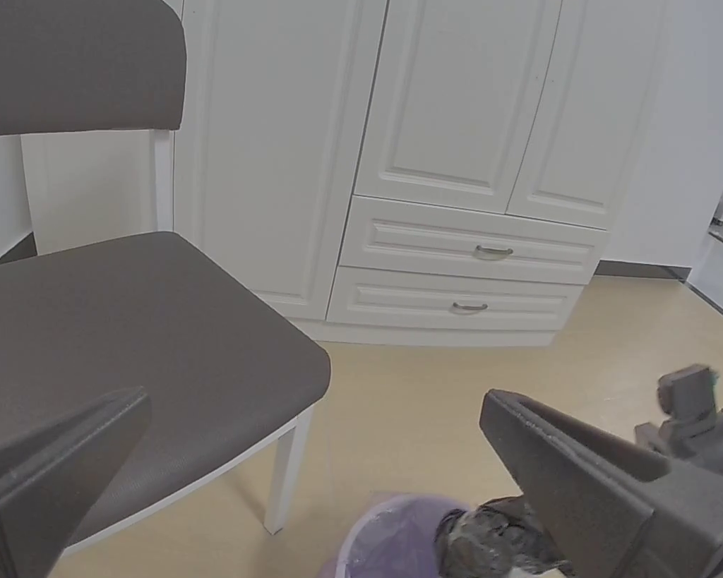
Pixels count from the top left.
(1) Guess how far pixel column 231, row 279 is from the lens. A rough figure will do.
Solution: 45 cm.
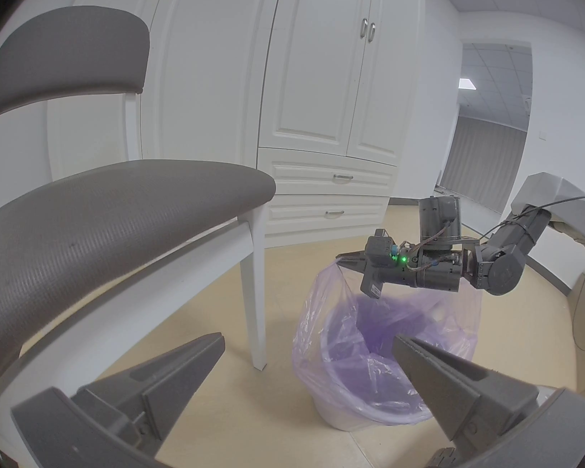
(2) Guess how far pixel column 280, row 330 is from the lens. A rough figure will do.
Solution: 49 cm.
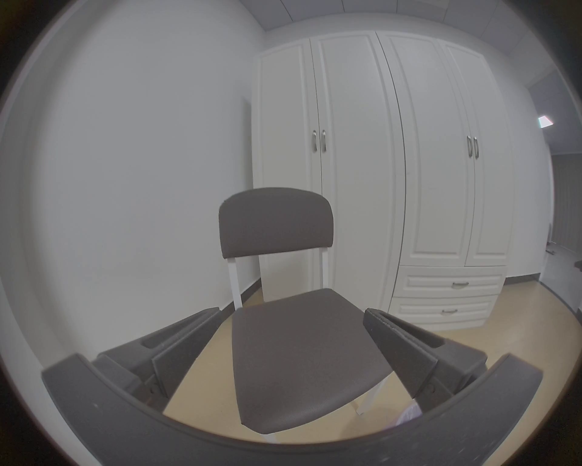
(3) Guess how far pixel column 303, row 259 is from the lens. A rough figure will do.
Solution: 87 cm.
